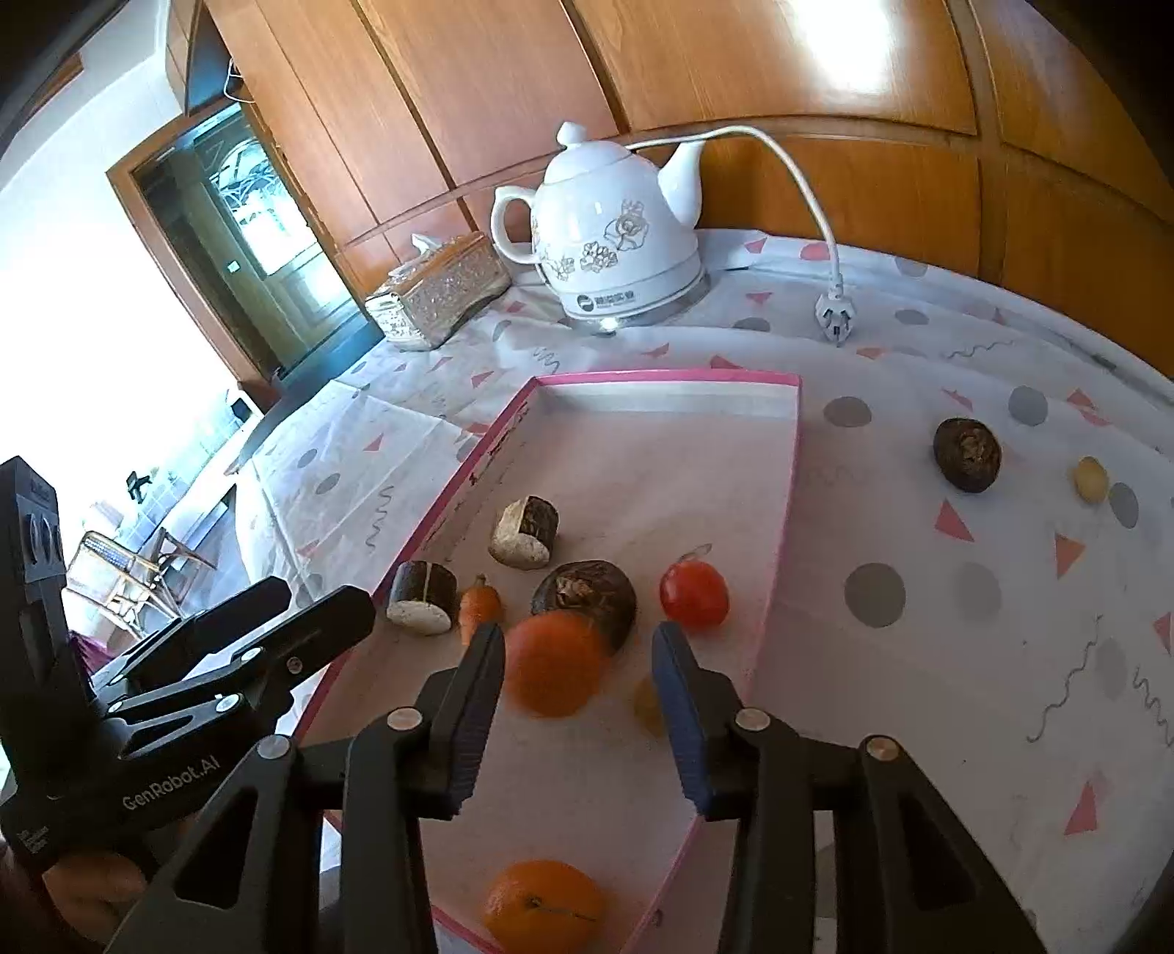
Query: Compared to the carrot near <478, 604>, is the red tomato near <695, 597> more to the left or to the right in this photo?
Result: Right.
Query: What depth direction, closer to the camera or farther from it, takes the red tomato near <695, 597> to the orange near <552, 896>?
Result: Closer.
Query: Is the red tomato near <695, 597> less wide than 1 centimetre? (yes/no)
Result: No.
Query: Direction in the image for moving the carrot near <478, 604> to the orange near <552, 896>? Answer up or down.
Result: Down.
